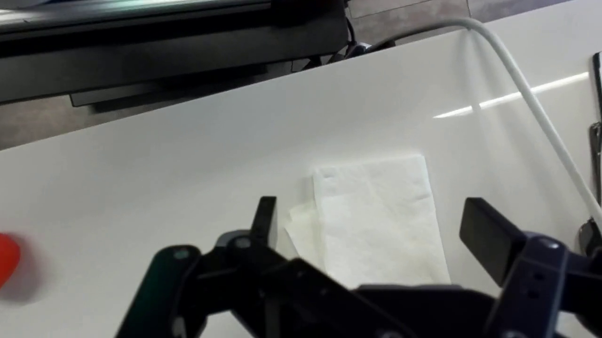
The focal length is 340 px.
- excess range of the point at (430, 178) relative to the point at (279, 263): 27.6 centimeters
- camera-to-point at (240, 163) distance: 33.7 centimeters
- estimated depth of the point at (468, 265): 38.6 centimeters
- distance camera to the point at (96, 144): 31.1 centimeters
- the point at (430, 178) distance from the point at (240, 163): 20.2 centimeters
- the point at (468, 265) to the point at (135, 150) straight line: 36.8 centimeters
